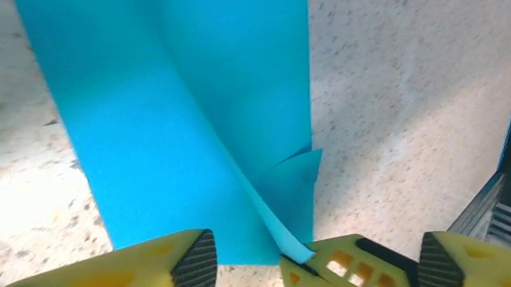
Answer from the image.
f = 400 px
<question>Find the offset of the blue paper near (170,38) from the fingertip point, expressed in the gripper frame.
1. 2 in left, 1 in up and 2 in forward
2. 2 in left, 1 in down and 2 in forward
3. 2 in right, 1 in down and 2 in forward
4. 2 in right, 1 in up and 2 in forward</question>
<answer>1. 2 in left, 1 in up and 2 in forward</answer>
